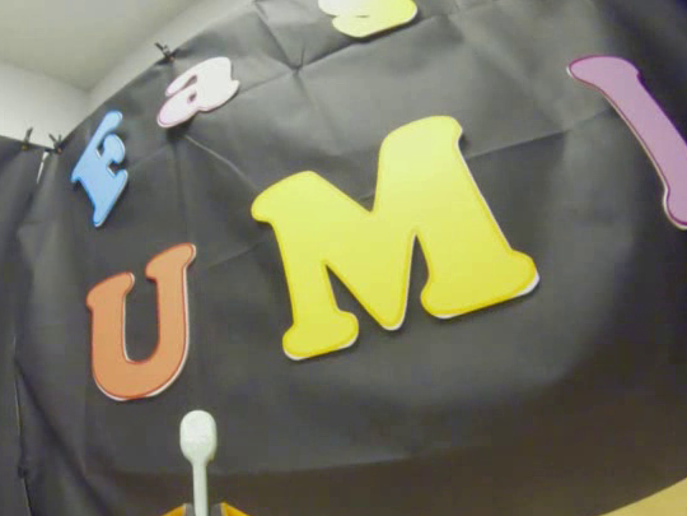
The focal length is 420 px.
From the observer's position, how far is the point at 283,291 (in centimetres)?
58.8

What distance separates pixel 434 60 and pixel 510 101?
0.577ft

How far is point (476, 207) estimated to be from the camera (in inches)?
20.49

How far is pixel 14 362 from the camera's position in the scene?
804 mm

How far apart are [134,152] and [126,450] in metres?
0.810

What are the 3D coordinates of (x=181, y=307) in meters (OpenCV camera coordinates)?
(-0.271, 0.092, 0.639)

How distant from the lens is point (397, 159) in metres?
0.597

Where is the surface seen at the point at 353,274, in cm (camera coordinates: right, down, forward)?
(1.3, 2.5, 55.5)

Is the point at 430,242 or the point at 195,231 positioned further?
the point at 195,231

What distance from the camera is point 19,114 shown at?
1378 millimetres

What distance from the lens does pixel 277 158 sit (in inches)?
27.47

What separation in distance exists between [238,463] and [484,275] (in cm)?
42.9

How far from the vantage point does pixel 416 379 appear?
18.36 inches

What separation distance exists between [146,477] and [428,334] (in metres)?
0.505

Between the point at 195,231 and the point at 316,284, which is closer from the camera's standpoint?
the point at 316,284

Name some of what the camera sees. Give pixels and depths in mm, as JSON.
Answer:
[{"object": "toothbrush", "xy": [200, 455], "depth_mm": 129}]

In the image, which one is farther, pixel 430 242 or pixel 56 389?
pixel 56 389

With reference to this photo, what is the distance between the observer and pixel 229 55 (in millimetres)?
887
